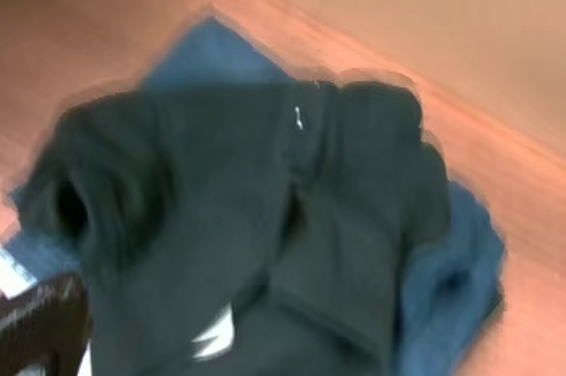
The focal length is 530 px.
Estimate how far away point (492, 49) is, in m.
0.442
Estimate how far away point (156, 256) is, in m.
0.292
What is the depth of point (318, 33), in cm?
53.8
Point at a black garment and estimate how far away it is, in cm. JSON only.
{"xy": [247, 196], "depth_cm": 29.6}
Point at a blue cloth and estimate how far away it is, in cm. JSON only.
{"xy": [450, 297], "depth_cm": 33.2}
